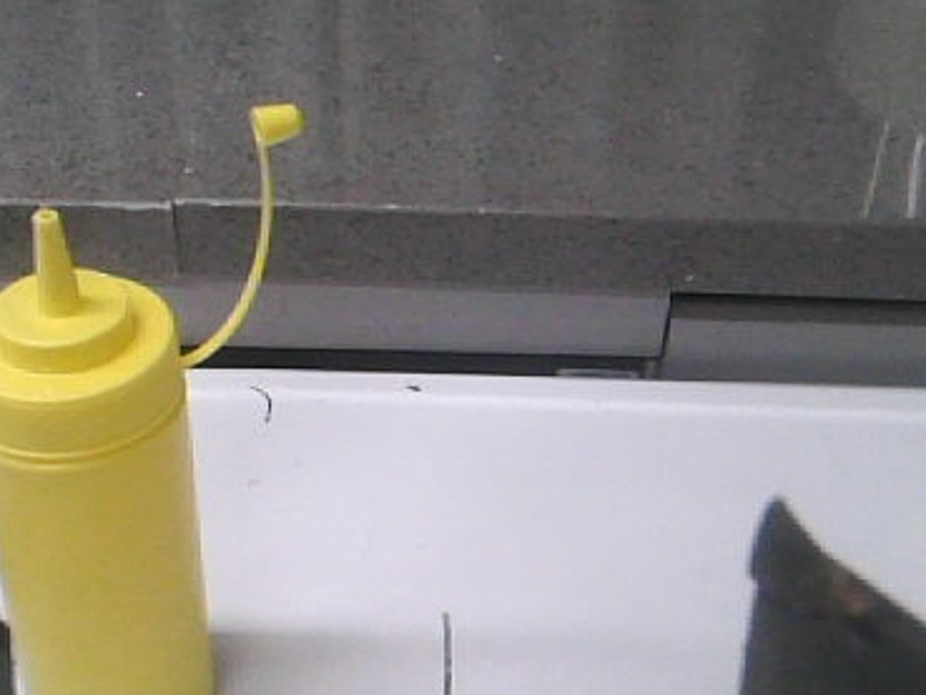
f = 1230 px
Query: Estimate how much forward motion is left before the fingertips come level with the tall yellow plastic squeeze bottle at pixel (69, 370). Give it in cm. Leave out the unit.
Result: 20.0
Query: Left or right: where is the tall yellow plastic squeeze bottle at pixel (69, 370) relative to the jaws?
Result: left
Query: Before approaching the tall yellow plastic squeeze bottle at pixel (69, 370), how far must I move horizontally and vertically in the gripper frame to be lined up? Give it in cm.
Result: 7.7 left / 5.8 down
